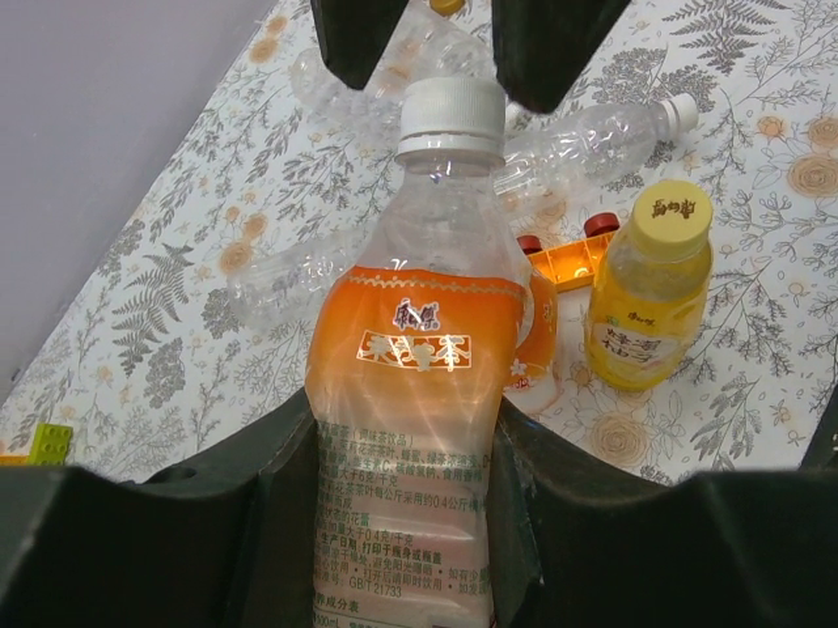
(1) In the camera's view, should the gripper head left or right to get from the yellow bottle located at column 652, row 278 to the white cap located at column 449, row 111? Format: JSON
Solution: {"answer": "left"}
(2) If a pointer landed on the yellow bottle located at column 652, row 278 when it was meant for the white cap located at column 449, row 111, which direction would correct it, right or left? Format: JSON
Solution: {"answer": "left"}
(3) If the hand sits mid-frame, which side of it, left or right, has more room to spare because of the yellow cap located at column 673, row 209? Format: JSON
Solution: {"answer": "left"}
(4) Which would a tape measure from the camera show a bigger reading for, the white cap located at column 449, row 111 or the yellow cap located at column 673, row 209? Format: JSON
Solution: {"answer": "the yellow cap"}
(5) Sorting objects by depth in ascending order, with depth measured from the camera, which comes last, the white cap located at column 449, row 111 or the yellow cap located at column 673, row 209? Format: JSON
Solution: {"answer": "the yellow cap"}
